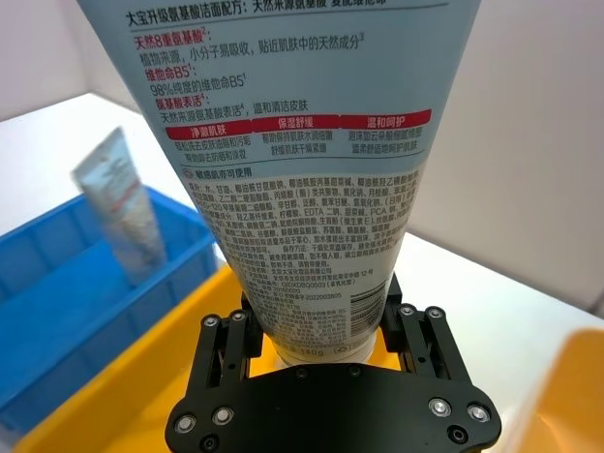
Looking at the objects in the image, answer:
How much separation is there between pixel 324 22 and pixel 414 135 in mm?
31

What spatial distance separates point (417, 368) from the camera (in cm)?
13.4

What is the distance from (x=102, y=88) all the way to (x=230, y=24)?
829 mm

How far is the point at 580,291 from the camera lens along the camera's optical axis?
16.87 inches

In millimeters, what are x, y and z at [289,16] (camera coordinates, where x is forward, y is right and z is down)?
(64, -2, -35)

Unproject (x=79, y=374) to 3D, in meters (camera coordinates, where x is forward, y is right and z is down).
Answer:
(0.318, -0.187, 0.124)

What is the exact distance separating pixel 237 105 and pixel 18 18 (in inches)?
31.04

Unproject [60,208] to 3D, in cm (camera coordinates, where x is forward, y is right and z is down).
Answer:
(41.6, -26.4, -2.0)

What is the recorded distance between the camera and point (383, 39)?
0.066m

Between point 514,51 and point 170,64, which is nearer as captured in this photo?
point 170,64

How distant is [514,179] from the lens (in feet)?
1.313

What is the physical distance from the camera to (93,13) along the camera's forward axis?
65mm

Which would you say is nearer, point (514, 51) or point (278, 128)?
point (278, 128)

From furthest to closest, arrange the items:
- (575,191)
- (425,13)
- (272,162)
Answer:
1. (575,191)
2. (272,162)
3. (425,13)

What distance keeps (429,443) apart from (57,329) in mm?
405

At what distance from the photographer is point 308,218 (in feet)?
0.319

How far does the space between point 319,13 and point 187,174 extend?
47 millimetres

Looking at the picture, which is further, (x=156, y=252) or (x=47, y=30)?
(x=47, y=30)

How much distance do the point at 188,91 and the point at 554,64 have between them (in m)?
0.363

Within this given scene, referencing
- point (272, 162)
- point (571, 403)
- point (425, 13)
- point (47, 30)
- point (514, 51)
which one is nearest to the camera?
point (425, 13)

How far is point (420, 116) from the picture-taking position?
0.079 metres

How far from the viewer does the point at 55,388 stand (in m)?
0.303

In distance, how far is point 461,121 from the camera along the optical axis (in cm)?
39.8
